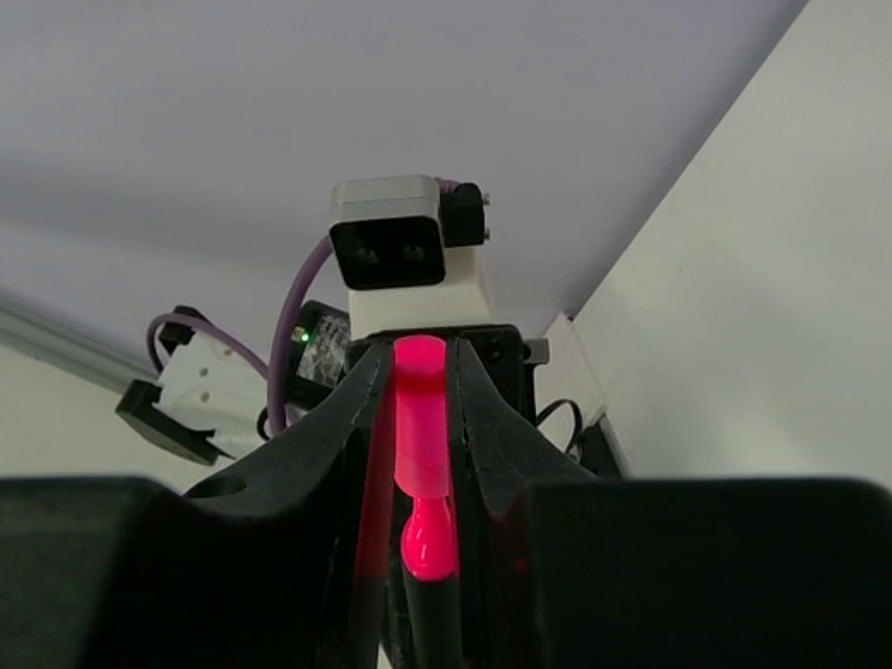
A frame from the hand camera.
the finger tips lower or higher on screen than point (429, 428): Higher.
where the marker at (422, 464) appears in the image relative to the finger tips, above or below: Below.
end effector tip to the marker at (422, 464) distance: 28 millimetres.
